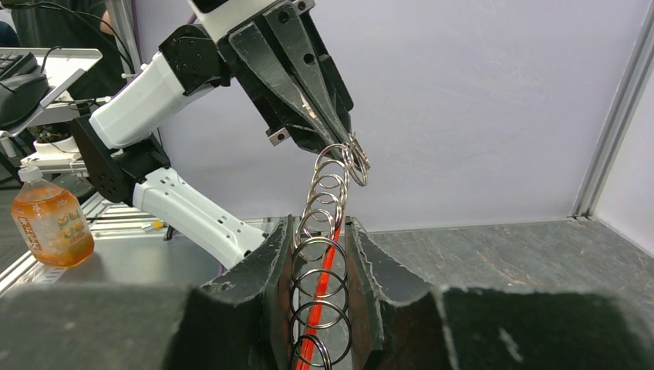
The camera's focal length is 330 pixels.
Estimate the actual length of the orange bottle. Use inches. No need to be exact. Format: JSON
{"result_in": 8}

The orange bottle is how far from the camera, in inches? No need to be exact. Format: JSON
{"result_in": 23}

